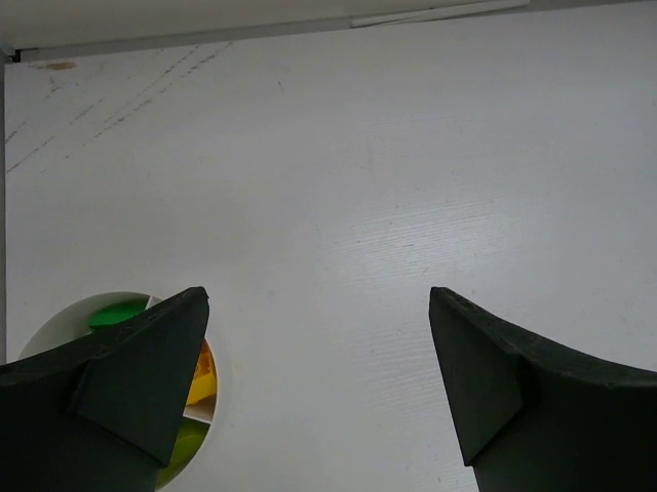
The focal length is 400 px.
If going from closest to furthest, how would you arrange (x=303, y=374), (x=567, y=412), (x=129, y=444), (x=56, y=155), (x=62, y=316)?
1. (x=567, y=412)
2. (x=129, y=444)
3. (x=62, y=316)
4. (x=303, y=374)
5. (x=56, y=155)

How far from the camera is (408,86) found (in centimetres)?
46.7

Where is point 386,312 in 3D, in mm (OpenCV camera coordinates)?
(55, 61, 405)

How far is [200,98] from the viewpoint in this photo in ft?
1.453

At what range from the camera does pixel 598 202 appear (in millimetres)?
453

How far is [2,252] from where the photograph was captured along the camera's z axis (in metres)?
0.390

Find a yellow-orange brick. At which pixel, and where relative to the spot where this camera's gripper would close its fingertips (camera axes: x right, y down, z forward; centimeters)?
(203, 378), offset (-8.8, 7.7, 14.5)

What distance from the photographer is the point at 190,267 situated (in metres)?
0.400

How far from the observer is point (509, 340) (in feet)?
0.297

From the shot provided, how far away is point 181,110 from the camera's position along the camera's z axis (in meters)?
0.438

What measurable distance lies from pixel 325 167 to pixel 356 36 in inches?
6.92

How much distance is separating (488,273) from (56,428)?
414 mm

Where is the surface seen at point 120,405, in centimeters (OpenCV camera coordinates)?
(-4.8, 3.5, 9.0)

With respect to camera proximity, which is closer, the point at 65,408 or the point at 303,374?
the point at 65,408

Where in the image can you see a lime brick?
(183, 446)

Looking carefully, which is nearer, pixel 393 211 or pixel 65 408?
pixel 65 408

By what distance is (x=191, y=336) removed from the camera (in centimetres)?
13.4

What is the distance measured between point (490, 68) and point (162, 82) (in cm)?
38.4

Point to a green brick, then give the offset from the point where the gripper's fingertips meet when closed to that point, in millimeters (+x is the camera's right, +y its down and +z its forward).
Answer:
(115,313), offset (-172, 34, 179)

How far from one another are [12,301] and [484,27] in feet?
1.984
